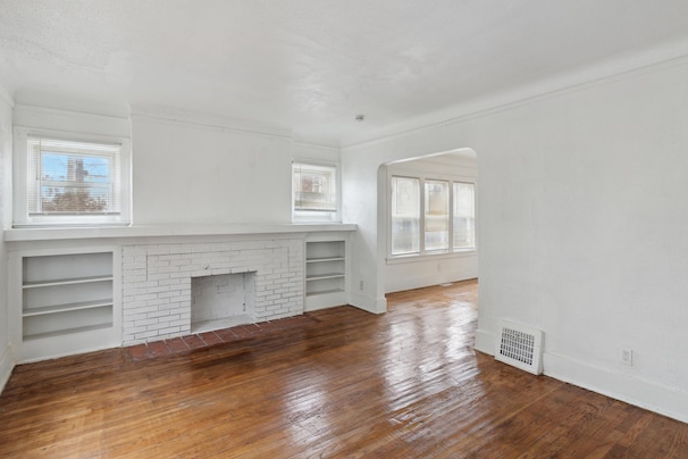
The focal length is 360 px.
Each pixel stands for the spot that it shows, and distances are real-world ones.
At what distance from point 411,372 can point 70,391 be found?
2950 millimetres

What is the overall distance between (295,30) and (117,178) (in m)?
3.04

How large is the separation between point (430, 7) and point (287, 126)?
10.5ft

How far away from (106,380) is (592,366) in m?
4.27

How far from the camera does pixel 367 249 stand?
5573 millimetres

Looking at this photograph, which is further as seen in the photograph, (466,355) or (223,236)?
(223,236)

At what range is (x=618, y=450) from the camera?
7.44ft

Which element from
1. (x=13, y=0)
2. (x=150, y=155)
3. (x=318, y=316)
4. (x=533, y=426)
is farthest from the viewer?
(x=318, y=316)

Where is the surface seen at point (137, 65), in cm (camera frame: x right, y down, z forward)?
(-171, -136, 300)

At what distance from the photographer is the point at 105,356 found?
3.81 meters

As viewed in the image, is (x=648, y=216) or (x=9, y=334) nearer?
(x=648, y=216)

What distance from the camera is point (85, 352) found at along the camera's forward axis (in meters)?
3.88

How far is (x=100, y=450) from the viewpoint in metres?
2.31

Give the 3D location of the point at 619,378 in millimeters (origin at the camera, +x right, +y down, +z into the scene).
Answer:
(2235, 1211, 2897)

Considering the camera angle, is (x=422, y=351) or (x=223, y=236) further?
(x=223, y=236)

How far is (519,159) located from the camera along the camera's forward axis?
3.56 metres

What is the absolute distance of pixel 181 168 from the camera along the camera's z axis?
4.42 metres

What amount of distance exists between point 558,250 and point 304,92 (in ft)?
9.40

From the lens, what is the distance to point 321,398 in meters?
2.94

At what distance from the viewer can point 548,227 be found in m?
3.35

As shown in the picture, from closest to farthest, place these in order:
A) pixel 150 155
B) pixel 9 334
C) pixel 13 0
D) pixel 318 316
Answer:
1. pixel 13 0
2. pixel 9 334
3. pixel 150 155
4. pixel 318 316

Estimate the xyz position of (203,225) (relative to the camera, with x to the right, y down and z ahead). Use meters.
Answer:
(-1.72, -0.05, 4.44)

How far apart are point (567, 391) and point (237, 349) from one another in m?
3.23
